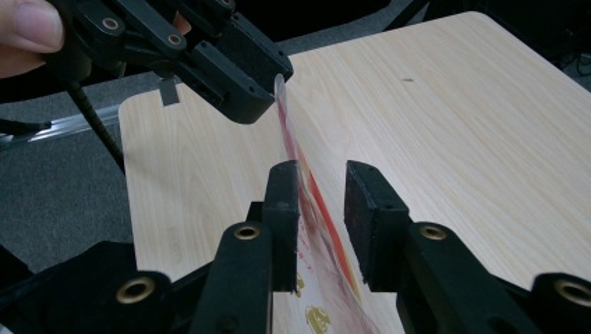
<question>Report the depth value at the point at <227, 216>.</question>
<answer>30.9 cm</answer>
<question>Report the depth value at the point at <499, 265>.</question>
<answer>28.3 cm</answer>
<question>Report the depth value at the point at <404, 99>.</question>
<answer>39.9 cm</answer>
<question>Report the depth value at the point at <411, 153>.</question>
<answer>35.2 cm</answer>
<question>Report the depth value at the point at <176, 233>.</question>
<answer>29.9 cm</answer>
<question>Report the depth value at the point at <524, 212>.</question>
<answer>31.2 cm</answer>
